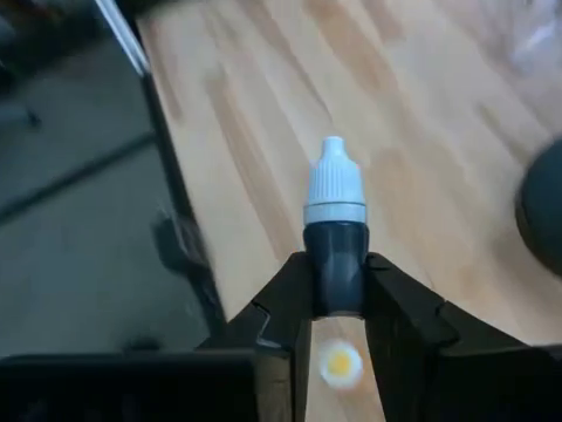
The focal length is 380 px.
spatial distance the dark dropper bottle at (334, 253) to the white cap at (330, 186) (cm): 2
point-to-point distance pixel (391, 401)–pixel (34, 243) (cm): 190
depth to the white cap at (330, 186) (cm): 10
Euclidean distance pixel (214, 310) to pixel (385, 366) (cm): 31
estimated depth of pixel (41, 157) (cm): 186
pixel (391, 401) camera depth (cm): 8
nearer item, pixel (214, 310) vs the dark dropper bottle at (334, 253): dark dropper bottle at (334, 253)
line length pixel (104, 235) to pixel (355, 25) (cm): 138
